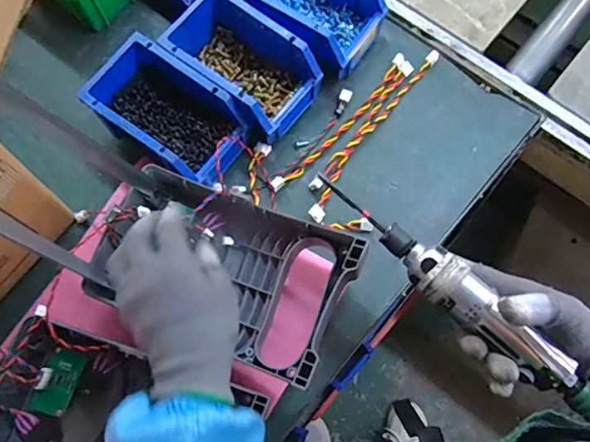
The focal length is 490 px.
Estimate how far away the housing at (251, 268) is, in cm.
50.2
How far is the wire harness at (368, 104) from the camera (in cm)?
59.1
